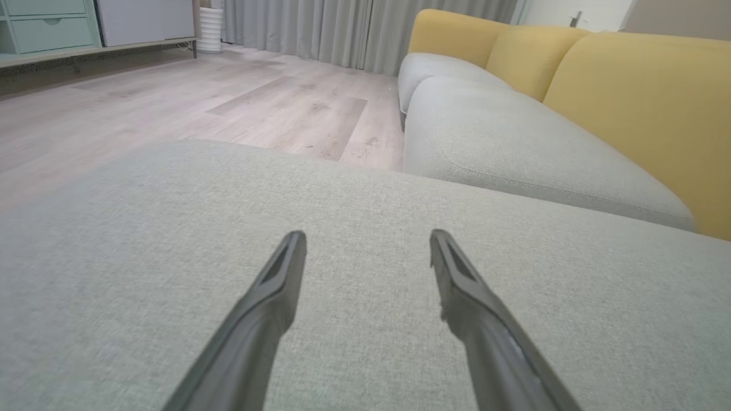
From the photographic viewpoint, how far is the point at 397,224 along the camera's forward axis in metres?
0.296

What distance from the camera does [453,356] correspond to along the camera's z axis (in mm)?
187

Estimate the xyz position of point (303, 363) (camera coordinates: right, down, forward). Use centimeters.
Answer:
(-3.4, 8.8, 17.1)

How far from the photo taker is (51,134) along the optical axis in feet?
3.662

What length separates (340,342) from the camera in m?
0.185

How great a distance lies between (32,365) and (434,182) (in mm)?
396

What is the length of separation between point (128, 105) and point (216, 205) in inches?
62.90

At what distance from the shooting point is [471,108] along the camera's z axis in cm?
88.7

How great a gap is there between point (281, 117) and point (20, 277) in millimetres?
1579

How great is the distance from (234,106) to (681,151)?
5.885 feet

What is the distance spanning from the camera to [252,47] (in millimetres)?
3479

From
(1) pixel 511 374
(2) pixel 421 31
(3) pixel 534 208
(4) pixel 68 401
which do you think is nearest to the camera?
(1) pixel 511 374

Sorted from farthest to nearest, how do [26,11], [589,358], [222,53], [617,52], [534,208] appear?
[222,53]
[26,11]
[617,52]
[534,208]
[589,358]

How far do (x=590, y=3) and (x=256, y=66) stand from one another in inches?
95.08

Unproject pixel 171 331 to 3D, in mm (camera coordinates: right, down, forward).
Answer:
(-112, 72, 176)

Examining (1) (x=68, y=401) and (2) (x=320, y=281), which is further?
(2) (x=320, y=281)

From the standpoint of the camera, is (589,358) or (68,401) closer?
(68,401)

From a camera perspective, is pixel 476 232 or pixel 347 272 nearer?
pixel 347 272

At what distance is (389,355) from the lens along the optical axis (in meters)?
0.182

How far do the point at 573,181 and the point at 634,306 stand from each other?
0.415 m

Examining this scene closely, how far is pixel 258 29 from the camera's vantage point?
339.2 cm

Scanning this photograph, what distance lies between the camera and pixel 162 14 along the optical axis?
2079 millimetres

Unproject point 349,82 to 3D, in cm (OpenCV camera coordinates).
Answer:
(-13.6, -106.5, 274.7)
